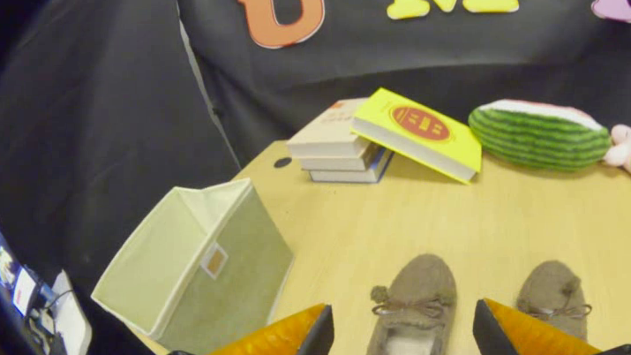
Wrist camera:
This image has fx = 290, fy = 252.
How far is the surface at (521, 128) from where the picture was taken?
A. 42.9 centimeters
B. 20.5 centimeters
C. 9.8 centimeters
A.
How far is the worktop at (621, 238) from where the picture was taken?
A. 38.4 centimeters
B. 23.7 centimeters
B.
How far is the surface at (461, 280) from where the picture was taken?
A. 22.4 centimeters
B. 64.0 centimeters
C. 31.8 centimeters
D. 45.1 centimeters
C.
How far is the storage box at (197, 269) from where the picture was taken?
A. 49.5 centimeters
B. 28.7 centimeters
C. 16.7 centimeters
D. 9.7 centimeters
B.
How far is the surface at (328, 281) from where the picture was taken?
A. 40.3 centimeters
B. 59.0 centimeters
A.
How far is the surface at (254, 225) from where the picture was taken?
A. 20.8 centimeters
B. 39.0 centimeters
B.
